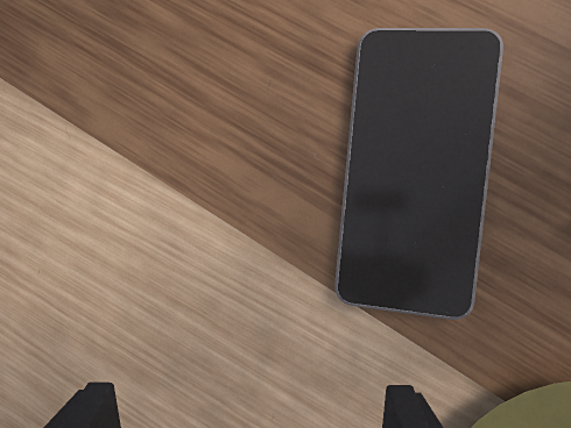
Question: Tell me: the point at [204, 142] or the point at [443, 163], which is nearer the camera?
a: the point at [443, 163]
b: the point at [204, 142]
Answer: a

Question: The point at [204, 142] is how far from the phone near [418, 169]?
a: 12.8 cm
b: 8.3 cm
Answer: a

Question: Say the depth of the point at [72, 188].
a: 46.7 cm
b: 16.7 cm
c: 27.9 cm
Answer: c

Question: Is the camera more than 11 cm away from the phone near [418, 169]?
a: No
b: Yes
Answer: b

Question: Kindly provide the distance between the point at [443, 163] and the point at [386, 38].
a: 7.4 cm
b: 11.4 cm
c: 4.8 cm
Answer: a

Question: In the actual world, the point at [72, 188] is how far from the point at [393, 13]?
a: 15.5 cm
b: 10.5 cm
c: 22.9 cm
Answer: c

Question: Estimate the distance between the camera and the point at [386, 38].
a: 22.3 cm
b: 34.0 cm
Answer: a

